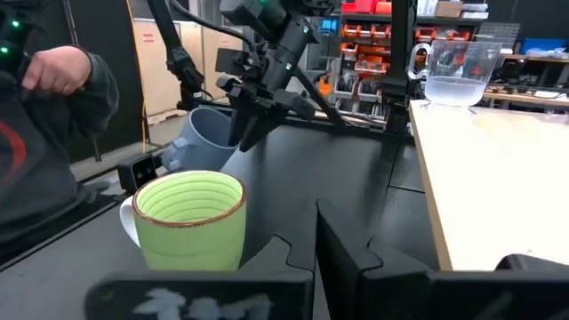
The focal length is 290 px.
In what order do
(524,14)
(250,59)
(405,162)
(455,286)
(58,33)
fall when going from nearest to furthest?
(455,286)
(250,59)
(405,162)
(58,33)
(524,14)

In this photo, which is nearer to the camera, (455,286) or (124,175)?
(455,286)

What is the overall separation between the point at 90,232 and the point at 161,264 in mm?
219

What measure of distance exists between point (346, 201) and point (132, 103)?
8.427 feet

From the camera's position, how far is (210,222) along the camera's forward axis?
220 mm

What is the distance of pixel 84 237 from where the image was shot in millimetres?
368

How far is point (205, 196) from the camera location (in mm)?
279

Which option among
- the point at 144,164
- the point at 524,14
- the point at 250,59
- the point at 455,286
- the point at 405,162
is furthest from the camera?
the point at 524,14

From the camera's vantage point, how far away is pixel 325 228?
0.083m

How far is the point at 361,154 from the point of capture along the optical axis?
2.155 feet

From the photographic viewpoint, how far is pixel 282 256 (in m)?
0.063

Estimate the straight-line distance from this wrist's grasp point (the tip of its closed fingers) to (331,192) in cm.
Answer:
39.2

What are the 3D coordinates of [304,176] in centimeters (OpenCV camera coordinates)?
(3.6, 3.0, 54.7)

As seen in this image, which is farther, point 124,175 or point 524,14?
point 524,14

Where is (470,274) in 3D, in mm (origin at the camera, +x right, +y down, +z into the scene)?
(23, 14, 36)

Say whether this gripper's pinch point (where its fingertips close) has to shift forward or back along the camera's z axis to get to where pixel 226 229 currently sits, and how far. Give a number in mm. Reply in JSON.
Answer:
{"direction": "forward", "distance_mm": 125}

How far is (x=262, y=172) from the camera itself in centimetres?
56.1

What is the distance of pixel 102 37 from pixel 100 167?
0.982 meters

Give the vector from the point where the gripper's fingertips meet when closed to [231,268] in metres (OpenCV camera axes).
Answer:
(-0.059, 0.080, 0.153)

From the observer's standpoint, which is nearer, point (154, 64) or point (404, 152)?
point (404, 152)

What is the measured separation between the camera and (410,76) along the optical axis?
2.072 feet

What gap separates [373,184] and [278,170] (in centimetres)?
18.1

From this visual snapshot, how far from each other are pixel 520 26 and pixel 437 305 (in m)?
3.468

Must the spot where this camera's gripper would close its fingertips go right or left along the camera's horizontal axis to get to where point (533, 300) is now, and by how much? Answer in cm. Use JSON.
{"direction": "right", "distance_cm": 2.1}

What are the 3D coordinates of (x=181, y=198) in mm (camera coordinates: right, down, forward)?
(-97, 36, 271)

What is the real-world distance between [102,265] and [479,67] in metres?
0.522

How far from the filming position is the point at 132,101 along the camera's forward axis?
2513mm
